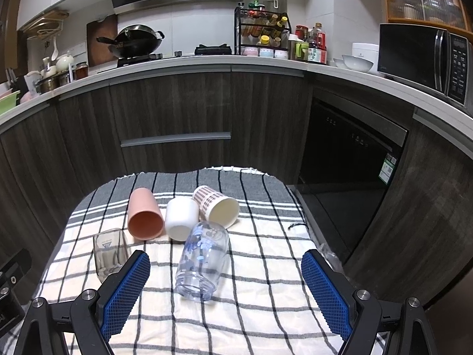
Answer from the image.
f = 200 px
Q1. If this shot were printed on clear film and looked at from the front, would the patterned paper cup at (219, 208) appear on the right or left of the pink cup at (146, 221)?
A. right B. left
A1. A

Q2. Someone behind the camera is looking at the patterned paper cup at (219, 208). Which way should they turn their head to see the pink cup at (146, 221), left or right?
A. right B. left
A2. B

